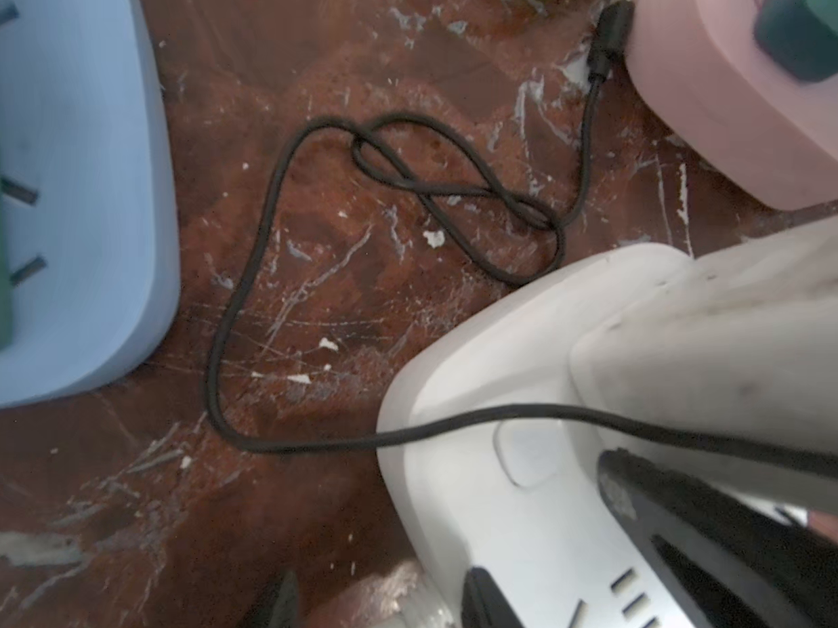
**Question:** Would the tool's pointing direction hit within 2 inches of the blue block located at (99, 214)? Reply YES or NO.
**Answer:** NO

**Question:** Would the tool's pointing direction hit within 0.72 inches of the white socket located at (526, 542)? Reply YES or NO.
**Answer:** NO

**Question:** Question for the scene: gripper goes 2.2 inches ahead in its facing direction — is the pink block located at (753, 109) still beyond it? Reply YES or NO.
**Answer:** YES

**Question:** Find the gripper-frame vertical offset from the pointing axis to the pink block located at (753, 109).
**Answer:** 8.3 centimetres up

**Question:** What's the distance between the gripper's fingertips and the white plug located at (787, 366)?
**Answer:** 8.0 centimetres

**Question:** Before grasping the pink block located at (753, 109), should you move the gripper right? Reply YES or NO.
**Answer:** YES

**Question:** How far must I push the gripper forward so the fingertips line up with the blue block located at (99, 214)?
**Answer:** 2.3 centimetres

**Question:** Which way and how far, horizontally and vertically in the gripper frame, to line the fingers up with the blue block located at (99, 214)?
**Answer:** 5.0 centimetres left, 6.9 centimetres up

